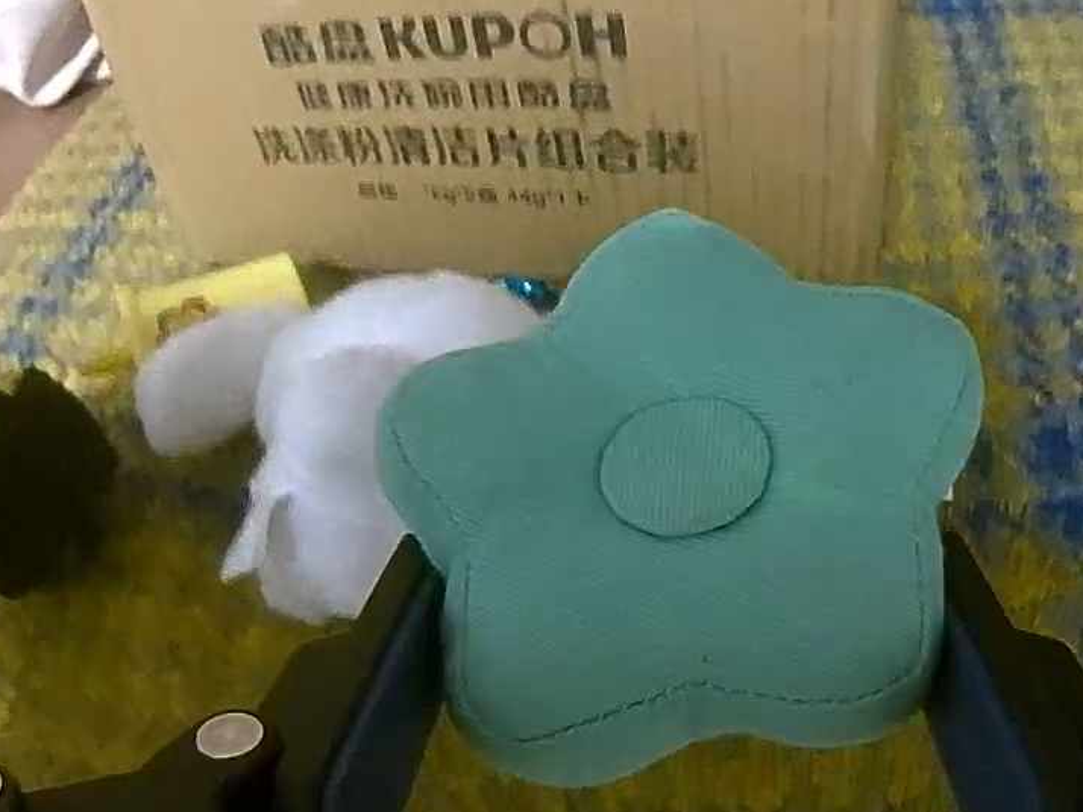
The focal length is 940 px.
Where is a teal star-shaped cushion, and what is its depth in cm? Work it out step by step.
Position in the image: (689, 469)
Edges: (413, 530), (971, 445)
Size in the image = √((971 − 413)² + (530 − 445)²) = 564 px
Physical size ≈ 6.7 cm
Distance from the camera = focal length × physical size ÷ size in the image = 940 × 6.7 ÷ 564 = 11.2 cm
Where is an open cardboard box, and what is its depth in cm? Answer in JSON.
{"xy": [514, 29], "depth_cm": 21.8}
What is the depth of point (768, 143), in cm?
23.2
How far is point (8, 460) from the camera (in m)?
0.186
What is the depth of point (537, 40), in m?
0.219
